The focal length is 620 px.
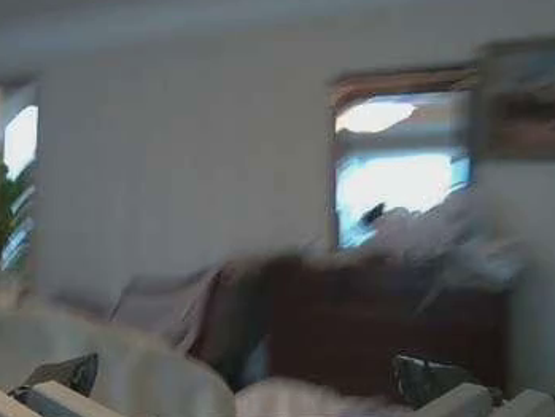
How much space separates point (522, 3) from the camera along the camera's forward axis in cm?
305.4

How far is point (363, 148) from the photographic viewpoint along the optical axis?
3319 millimetres

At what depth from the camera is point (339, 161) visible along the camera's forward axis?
3.35 metres

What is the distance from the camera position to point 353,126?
3326mm

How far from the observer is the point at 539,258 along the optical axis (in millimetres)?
3020
